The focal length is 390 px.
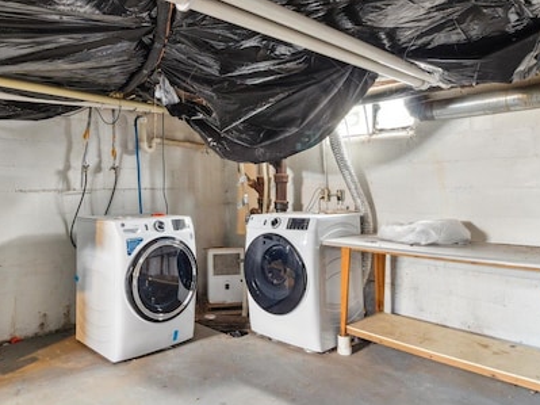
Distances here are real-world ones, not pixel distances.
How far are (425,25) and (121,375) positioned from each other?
2518 mm

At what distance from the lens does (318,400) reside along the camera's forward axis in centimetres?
223

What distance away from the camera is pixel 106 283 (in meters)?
2.54

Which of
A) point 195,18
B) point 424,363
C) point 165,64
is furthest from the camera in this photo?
point 424,363

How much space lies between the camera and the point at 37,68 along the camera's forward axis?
171 centimetres

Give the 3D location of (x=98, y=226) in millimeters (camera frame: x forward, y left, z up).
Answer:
(2641, 1242, -176)

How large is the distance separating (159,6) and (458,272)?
8.83 feet

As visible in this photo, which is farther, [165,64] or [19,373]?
[19,373]

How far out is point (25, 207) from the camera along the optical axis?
2.81 meters

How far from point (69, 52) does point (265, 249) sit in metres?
1.94

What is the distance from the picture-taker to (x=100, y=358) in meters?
2.58

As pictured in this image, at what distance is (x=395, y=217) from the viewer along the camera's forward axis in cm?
329

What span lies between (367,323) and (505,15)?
6.73 feet

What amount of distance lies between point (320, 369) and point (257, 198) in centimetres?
170

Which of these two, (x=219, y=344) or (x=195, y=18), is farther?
(x=219, y=344)

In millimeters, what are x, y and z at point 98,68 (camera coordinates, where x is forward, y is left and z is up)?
(1829, 871, 678)

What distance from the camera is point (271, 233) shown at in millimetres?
2951

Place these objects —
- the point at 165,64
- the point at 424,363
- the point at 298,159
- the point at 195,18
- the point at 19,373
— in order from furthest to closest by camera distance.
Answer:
the point at 298,159
the point at 424,363
the point at 19,373
the point at 165,64
the point at 195,18

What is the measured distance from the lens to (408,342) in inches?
103

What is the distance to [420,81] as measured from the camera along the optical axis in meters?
2.43

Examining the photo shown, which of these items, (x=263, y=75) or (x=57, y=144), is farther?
(x=57, y=144)

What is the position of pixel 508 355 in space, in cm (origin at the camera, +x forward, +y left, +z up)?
(249, -133, -87)

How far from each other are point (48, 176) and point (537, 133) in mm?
3490
